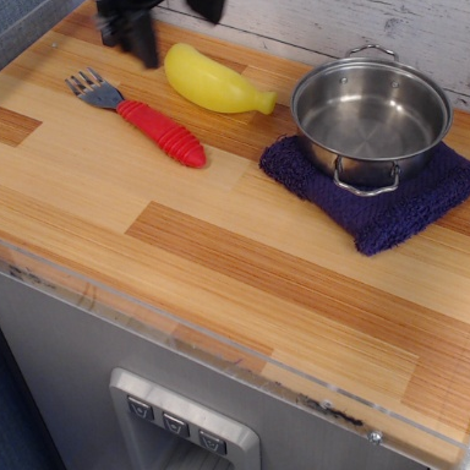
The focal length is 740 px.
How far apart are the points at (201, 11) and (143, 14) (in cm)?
7.4
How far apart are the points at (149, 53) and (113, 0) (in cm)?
4.1
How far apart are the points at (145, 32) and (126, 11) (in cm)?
1.8
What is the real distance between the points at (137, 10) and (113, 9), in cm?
1.4
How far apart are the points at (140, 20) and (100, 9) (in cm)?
2.1
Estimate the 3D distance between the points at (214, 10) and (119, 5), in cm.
7.8
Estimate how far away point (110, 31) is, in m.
0.401
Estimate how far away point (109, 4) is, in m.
0.391
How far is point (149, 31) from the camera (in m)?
0.412
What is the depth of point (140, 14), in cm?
39.7
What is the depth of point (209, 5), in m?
0.456
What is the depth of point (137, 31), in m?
0.403
